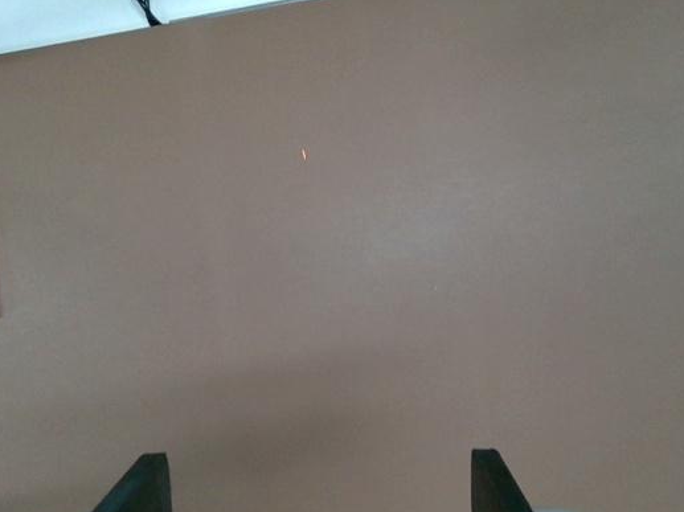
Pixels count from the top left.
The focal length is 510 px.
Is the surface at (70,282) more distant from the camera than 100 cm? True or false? False
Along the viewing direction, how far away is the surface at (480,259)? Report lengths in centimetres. I'd say 62.4 cm.
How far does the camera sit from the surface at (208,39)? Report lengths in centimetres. Maybe 65.5 cm.
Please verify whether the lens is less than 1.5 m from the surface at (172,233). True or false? True
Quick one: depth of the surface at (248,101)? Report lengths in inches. About 25.5 in.
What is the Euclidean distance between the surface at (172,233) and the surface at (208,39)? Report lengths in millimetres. Approximately 249 mm.
